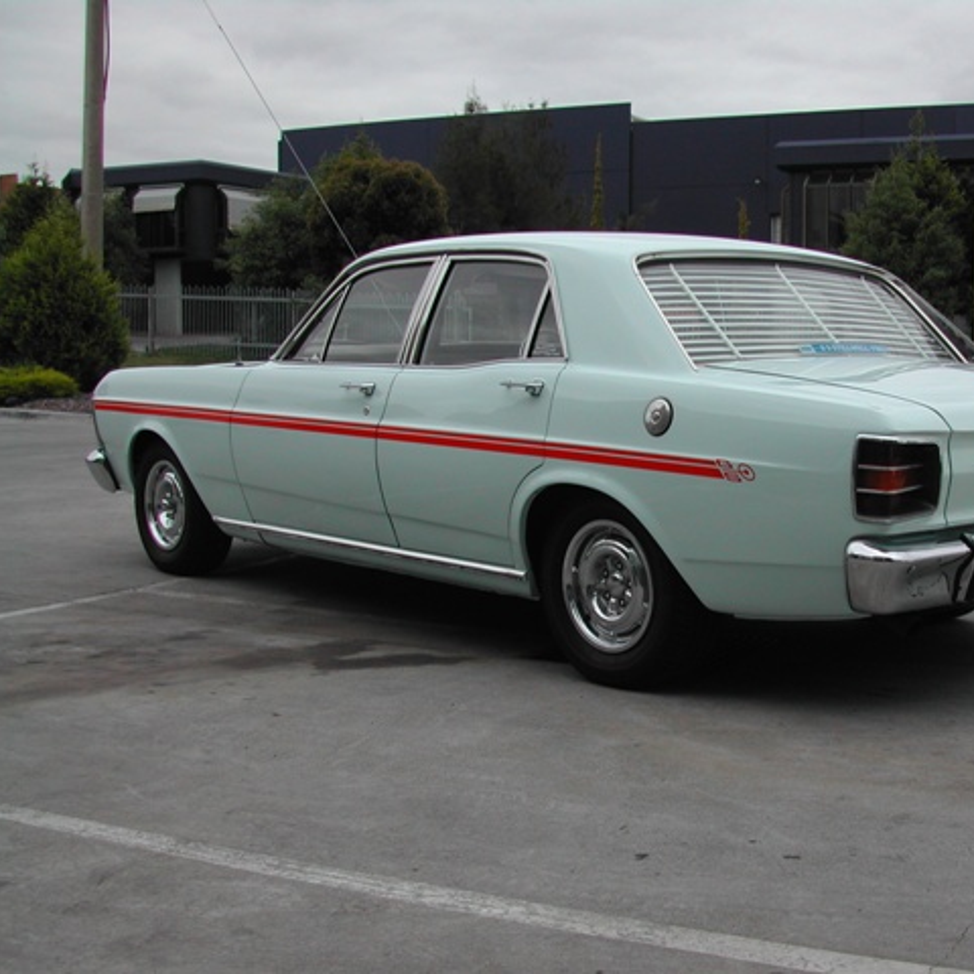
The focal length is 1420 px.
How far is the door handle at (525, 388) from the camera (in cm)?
420.1
